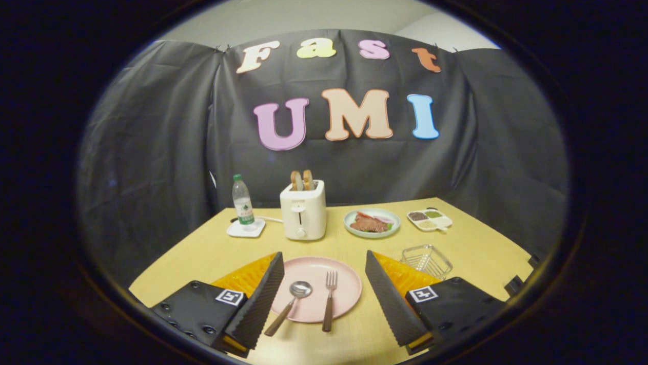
(1) What's the camera-distance offset of the spot at (270, 150) beyond the spot at (320, 237)? Use centimetres. Reply in plain English.
Solution: Around 33.1 centimetres deeper.
(2) Estimate the distance from the camera to the spot at (458, 136). Use centimetres. Reply in plain English.
Solution: The depth is 74.5 centimetres.
(3) Report the depth value at the spot at (252, 243). Use centimetres. Reply in plain English.
Solution: 48.1 centimetres.
(4) Say the depth of the spot at (398, 77). Use centimetres. Reply in plain English.
Solution: Close to 72.1 centimetres.
(5) For this image, determine the depth of the spot at (351, 249). Use centimetres. Reply in plain English.
Solution: About 43.8 centimetres from the camera.
(6) Distance of the spot at (458, 136) relative to the spot at (351, 249)? Use centimetres. Reply in plain English.
Solution: I get 97.8 centimetres.
(7) Could you estimate how far the spot at (358, 134) is from the camera? Use centimetres. Reply in plain English.
Solution: Maybe 81.0 centimetres.
